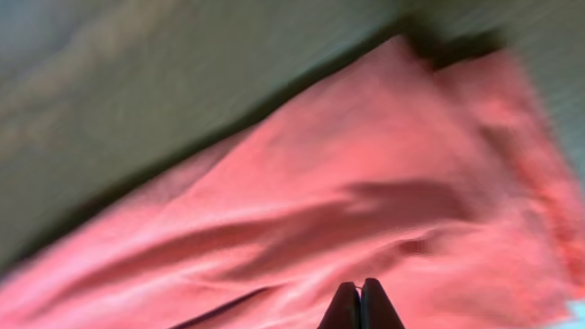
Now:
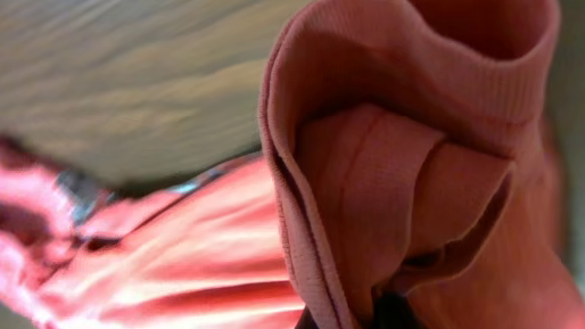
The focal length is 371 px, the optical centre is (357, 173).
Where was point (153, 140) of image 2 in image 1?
[32, 147]
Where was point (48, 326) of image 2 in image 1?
out of view
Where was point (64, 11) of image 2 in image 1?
out of view
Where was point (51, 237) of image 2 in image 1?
out of view
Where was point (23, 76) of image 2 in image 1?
out of view
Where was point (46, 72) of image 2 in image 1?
out of view
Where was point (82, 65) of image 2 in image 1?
out of view
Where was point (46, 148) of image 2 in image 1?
out of view
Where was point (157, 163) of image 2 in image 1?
[51, 173]
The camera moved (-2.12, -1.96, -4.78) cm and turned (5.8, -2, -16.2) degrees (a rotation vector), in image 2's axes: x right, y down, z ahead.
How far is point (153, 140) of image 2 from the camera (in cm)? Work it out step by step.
Same point in image 1: (32, 147)
Lens distortion: small
Corrected for the turn = (32, 147) rotated by (-5.8, 2, 16.2) degrees = (72, 100)
Shift in x = 72 - 153 = -81 px
Pixels from centre = 72 - 357 = -285 px
Depth = (focal length * move right - pixels from centre * move ahead) / shift = (371 * (-2.12) - (-285) * (-4.78)) / (-81) = (-786.52 - 1362.3) / (-81) = -2148.82 / (-81) = 26.5 cm
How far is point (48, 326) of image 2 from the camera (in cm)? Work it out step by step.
Same point in image 1: out of view, so can't triangulate
Depth by eye ~ 36.6 cm
